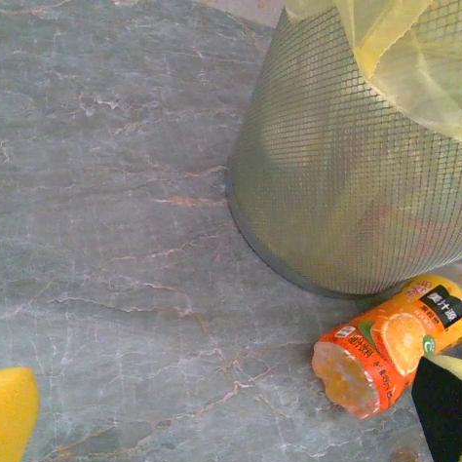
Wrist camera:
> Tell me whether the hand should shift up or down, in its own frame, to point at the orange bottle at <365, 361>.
down
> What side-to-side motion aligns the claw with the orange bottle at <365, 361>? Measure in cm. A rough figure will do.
10 cm right
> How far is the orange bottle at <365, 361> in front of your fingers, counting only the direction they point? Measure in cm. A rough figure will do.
13 cm
